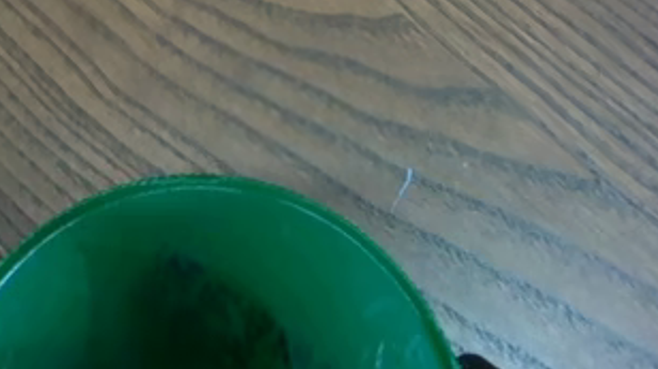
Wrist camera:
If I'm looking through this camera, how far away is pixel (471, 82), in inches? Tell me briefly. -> It's about 7.3 inches away.
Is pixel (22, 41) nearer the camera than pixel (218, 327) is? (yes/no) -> no
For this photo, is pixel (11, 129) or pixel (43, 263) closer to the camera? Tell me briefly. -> The nearer one is pixel (43, 263).
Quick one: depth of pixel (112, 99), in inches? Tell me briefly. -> Estimated at 6.9 inches.
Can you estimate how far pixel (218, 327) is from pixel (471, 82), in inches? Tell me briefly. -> Looks like 4.8 inches.
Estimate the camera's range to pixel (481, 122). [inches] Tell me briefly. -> I'd estimate 7.2 inches.
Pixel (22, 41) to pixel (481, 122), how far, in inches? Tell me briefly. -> Roughly 4.9 inches in a straight line.
